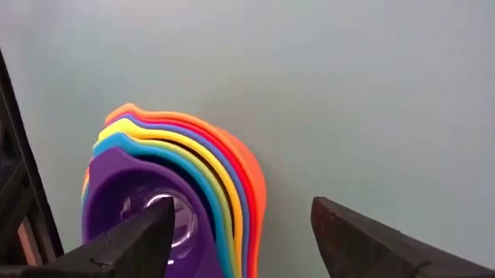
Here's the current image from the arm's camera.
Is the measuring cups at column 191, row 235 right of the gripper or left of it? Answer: left
